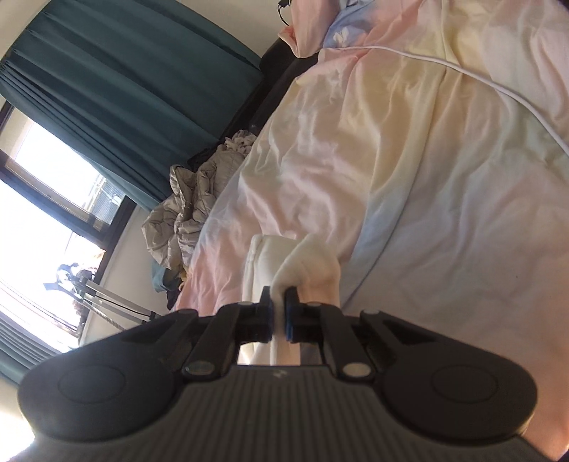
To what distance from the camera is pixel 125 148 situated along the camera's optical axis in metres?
1.28

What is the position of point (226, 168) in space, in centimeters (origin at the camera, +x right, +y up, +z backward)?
(-22.1, 25.4, -108.7)

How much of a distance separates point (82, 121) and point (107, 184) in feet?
1.53

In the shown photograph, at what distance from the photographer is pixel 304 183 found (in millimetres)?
377

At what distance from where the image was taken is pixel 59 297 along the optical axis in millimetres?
1403

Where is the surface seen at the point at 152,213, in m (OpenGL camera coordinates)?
(-0.648, 0.077, -1.259)

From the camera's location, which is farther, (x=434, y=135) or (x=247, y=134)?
(x=247, y=134)

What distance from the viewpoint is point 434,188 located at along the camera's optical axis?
216 mm

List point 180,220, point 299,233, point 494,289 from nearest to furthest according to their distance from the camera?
point 494,289 < point 299,233 < point 180,220

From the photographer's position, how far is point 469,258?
0.16 meters

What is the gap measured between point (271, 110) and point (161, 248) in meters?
0.80

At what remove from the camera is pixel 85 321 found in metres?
1.36

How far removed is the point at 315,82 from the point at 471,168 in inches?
17.52

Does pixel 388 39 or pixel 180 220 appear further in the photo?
pixel 180 220

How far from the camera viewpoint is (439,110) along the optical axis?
9.00 inches

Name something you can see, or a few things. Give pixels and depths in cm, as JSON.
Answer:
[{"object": "pastel bed cover", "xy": [426, 177], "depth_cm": 22.5}]

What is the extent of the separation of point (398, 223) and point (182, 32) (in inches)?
70.98

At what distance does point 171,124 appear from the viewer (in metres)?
1.38
